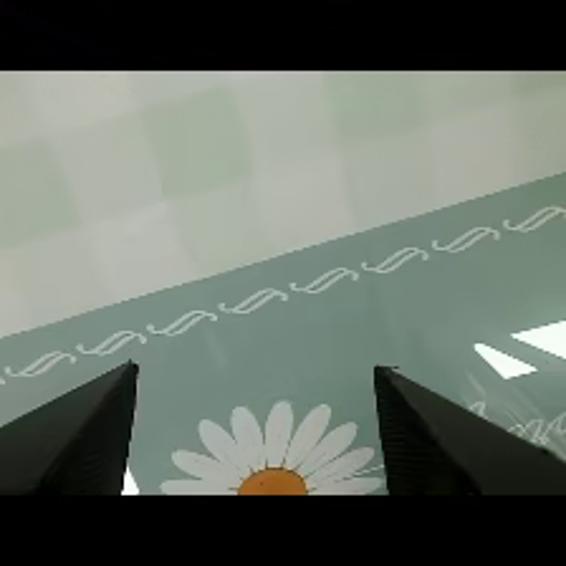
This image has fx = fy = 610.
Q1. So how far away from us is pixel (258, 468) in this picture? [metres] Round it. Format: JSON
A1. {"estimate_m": 0.32}

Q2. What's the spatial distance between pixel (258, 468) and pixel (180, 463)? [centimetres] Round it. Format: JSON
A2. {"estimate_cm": 4}

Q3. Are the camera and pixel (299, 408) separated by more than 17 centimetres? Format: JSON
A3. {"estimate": true}

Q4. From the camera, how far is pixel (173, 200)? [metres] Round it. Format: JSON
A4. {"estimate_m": 0.27}

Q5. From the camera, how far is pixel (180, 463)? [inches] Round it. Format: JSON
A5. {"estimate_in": 12}

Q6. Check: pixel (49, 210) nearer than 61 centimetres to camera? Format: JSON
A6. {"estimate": true}

